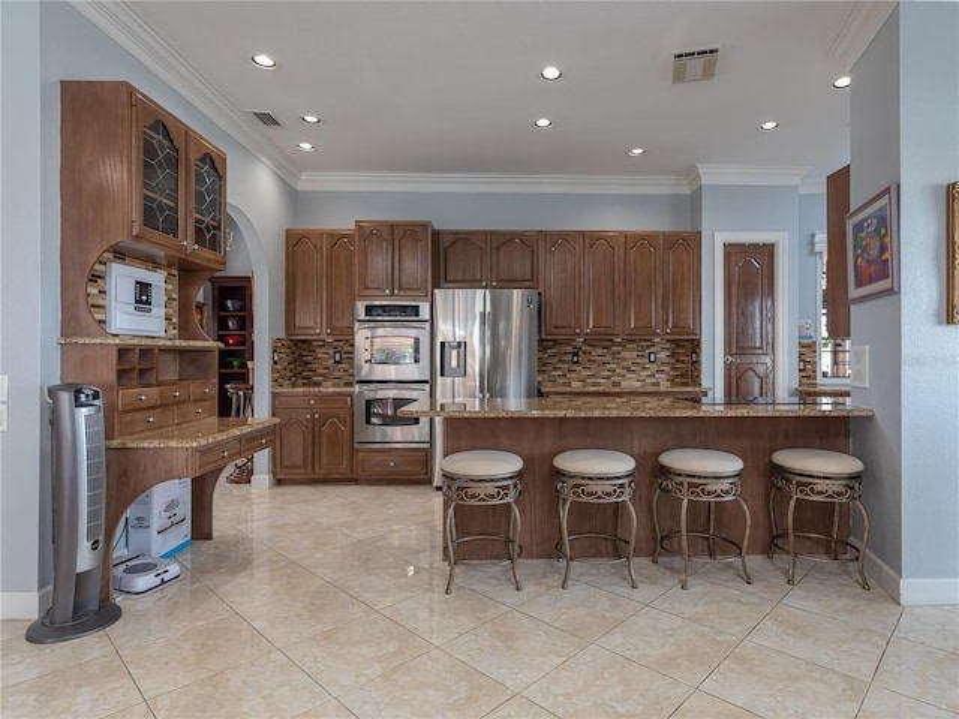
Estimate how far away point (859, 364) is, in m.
2.721
